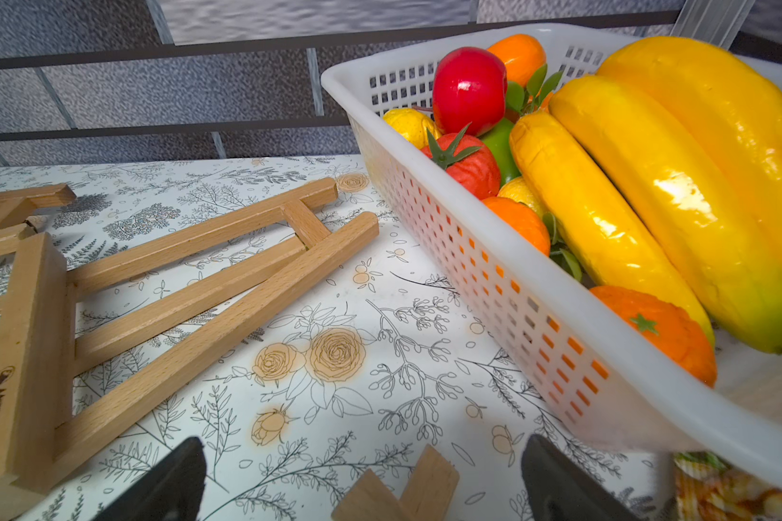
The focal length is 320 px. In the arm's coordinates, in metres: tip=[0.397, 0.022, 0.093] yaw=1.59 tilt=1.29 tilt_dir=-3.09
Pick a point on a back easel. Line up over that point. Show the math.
Back easel: at (24, 454)
Going straight down, the gripper lands at: (370, 491)
Offset right in the picture ~ -0.157 m
Offset up in the picture ~ 0.016 m
Picture right, in the arm's axes = (cos(yaw), sin(yaw)) = (cos(1.59), sin(1.59)) = (-0.019, 1.000)
Picture up, in the arm's axes = (-sin(yaw), cos(yaw)) = (-1.000, -0.019)
Move = offset right * picture right + offset up * picture up = -0.157 * (-0.019, 1.000) + 0.016 * (-1.000, -0.019) = (-0.013, -0.157) m
Goal = tip + move = (0.397, 0.022) + (-0.013, -0.157) = (0.384, -0.135) m
Length of the move = sqrt((-0.013)**2 + (-0.157)**2) = 0.158 m
Lined up already (within 0.02 m)? 0.158 >= 0.02, so no
